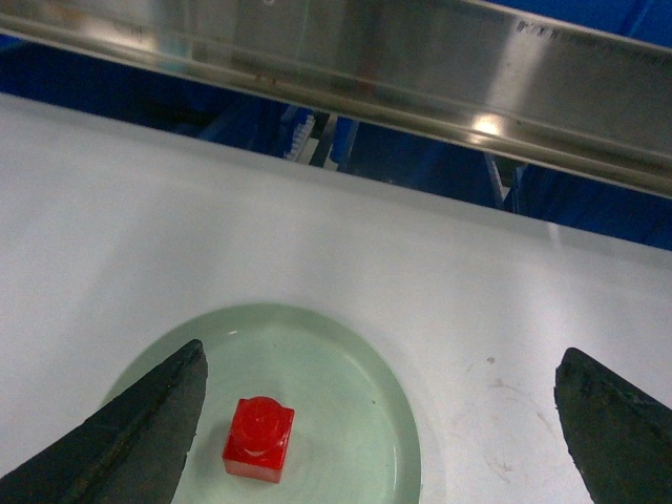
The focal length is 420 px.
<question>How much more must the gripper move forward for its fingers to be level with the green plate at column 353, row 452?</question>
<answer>Around 8.5 cm.</answer>
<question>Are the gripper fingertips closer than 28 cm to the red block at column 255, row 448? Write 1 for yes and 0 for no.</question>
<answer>1</answer>
